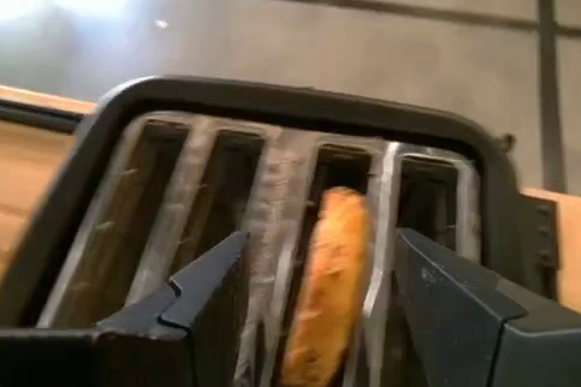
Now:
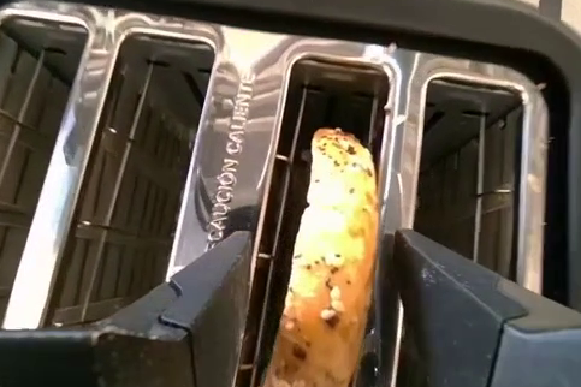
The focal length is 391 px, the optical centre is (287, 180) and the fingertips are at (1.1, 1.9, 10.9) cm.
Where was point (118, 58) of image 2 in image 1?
[208, 144]
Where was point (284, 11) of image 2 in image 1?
[310, 117]
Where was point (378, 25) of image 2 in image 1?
[368, 125]
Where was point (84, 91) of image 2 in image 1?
[186, 165]
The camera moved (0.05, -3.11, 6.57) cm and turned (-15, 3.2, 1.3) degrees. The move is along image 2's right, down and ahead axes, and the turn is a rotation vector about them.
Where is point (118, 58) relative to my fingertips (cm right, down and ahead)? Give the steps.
Match in image 1: (208, 144)
Lens distortion: small
Corrected for the turn = (208, 144) rotated by (15, -3.2, -1.3) degrees = (177, 37)
Shift in x = 177 - 118 = 59 px
Pixels from centre = 177 - 287 = -110 px
Depth = (focal length · move right - pixels from centre · move ahead) / shift = (391 · 0.05 - (-110) · 6.57) / 59 = (19.55 - (-722.7)) / 59 = 742.25 / 59 = 12.6 cm
Right of the camera = (x - centre x) · depth / focal length = (118 - 287) · 12.6 / 391 = -5.4 cm
Down from the camera = (y - centre y) · depth / focal length = (58 - 180) · 12.6 / 391 = -3.9 cm
From the fingertips = (right, down, depth) - fingertips = (-5.4, -3.9, 12.6) - (1.1, 1.9, 10.9) = (-6.5, -5.8, 1.7) cm
Between the fingers? no
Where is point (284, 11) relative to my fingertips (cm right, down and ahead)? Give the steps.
Match in image 1: (310, 117)
Lens distortion: small
Corrected for the turn = (310, 117) rotated by (15, -3.2, -1.3) degrees = (286, 5)
Shift in y = 5 - 11 = -6 px, too small to triangulate
Depth by eye ≈ 12.1 cm
Right of the camera = (x - centre x) · depth / focal length = (284 - 287) · 12.1 / 391 = -0.1 cm
Down from the camera = (y - centre y) · depth / focal length = (11 - 180) · 12.1 / 391 = -5.2 cm
From the fingertips = (right, down, depth) - fingertips = (-0.1, -5.2, 12.1) - (1.1, 1.9, 10.9) = (-1.2, -7.1, 1.2) cm
Between the fingers? no
